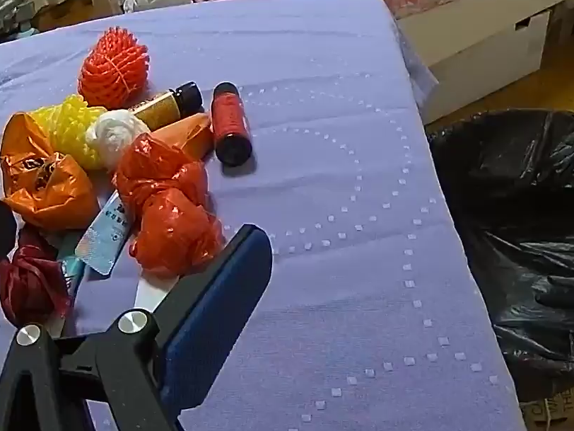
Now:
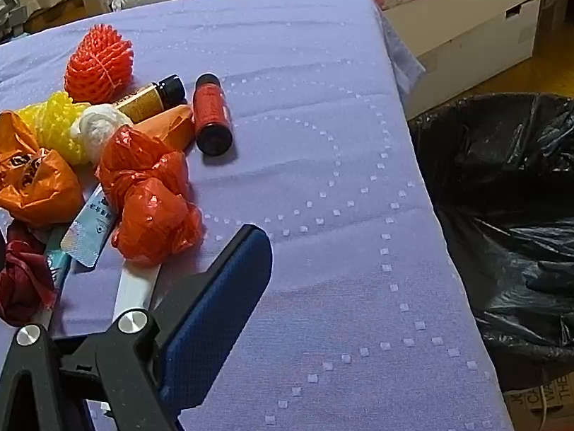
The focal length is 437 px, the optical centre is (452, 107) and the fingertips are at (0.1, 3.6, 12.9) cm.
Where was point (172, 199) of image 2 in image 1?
[193, 210]
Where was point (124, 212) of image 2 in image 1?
[142, 222]
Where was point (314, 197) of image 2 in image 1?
[335, 211]
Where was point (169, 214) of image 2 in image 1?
[190, 226]
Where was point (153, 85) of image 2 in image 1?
[169, 91]
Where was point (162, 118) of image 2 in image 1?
[179, 126]
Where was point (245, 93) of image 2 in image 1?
[263, 103]
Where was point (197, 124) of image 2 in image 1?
[216, 133]
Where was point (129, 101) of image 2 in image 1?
[145, 107]
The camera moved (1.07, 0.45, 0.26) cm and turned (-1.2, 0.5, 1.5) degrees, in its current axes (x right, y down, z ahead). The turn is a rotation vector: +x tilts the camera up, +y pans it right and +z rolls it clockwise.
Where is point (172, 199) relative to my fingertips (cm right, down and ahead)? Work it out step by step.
Same point in image 1: (193, 210)
Lens distortion: too large to triangulate
Depth ≈ 17.6 cm
Right of the camera ≈ -13.5 cm
Down from the camera ≈ 4.4 cm
From the fingertips = (right, down, depth) − fingertips = (-13.5, 4.4, 17.6) − (0.1, 3.6, 12.9) = (-13.6, 0.8, 4.7) cm
Would the fingertips close on that exact spot? no
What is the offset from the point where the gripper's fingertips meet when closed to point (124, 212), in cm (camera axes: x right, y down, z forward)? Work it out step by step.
Same point in image 1: (142, 222)
Lens distortion: too large to triangulate
Depth ≈ 16.4 cm
Right of the camera ≈ -16.0 cm
Down from the camera ≈ 5.1 cm
From the fingertips = (right, down, depth) − fingertips = (-16.0, 5.1, 16.4) − (0.1, 3.6, 12.9) = (-16.1, 1.5, 3.5) cm
Would the fingertips close on that exact spot? no
